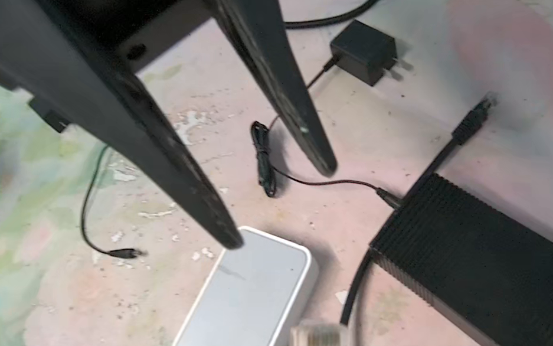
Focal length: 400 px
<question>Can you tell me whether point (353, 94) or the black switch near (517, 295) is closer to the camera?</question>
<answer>black switch near (517, 295)</answer>
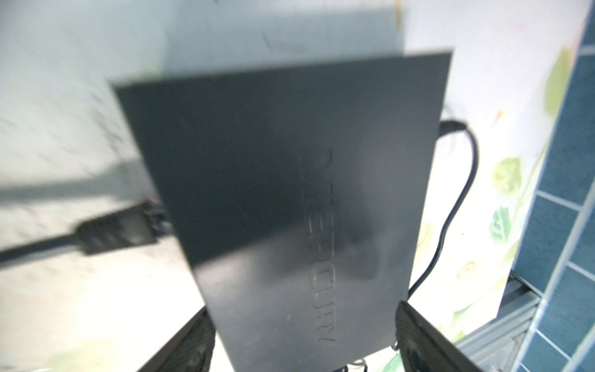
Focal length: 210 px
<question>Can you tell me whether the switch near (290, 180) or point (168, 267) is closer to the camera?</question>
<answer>switch near (290, 180)</answer>
